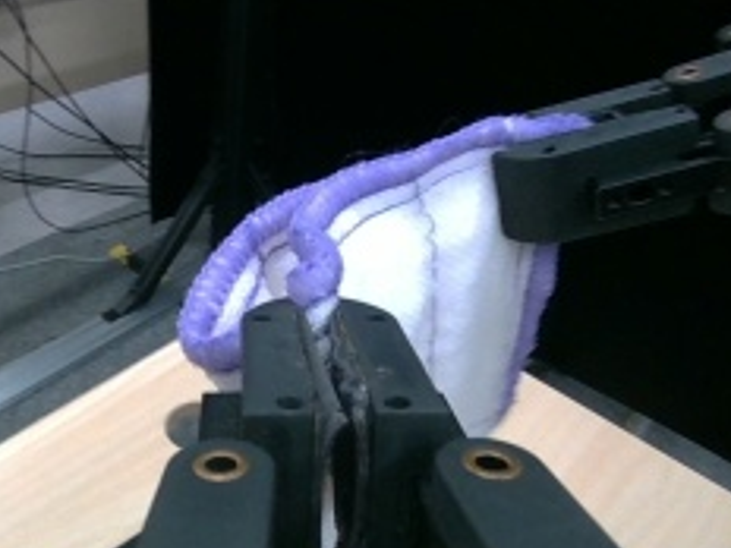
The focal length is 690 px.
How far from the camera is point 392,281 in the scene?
0.139 metres

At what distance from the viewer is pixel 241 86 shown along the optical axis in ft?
4.498

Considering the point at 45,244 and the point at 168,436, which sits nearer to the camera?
the point at 168,436

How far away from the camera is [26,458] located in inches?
17.90

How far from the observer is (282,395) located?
0.079 metres

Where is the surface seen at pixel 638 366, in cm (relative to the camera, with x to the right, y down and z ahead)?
(40.1, 14.1, 109.3)

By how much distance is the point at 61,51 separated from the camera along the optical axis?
1.528 meters

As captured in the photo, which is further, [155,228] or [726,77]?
[155,228]

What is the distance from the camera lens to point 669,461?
0.567 meters

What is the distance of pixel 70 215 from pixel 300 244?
5.902 feet

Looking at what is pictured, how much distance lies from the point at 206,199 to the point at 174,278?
224 mm

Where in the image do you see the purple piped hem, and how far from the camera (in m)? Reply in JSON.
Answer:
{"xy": [291, 231], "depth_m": 0.134}

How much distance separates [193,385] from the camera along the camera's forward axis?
53.9 cm

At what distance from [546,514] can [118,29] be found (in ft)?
5.871

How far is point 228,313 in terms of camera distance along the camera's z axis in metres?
0.133

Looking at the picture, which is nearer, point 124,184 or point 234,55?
point 234,55

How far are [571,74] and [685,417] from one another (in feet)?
1.758

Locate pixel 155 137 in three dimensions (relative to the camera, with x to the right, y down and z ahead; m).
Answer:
(-0.452, -0.295, 1.433)
